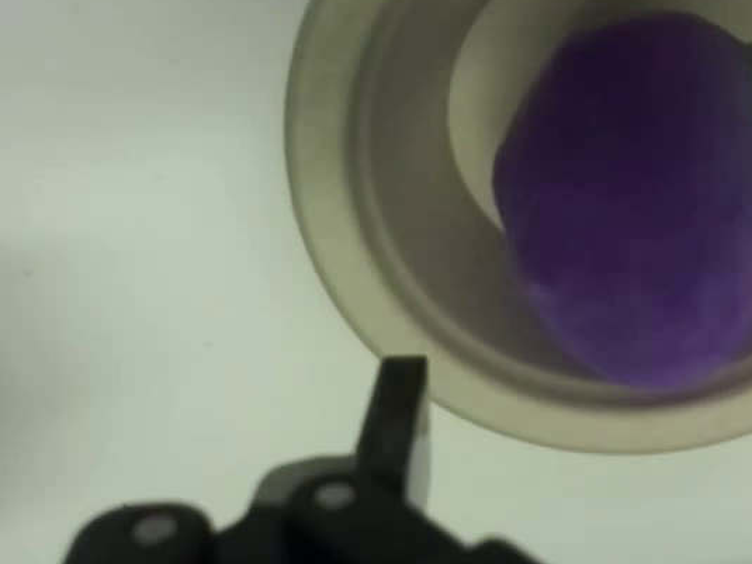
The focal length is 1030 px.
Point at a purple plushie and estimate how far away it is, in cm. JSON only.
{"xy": [641, 158], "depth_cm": 20.5}
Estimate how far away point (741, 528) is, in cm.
32.3
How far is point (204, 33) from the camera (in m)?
0.25
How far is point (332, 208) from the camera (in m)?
0.24
